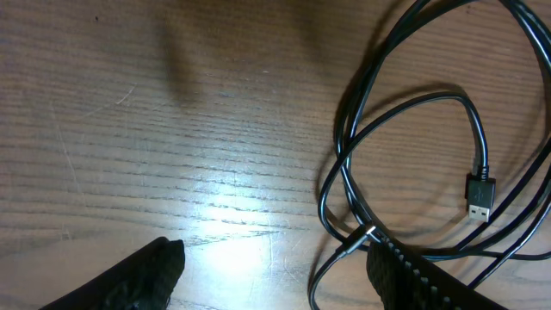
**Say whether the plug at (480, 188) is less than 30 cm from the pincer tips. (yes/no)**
yes

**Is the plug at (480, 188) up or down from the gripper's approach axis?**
down

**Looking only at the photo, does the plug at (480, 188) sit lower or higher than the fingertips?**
higher

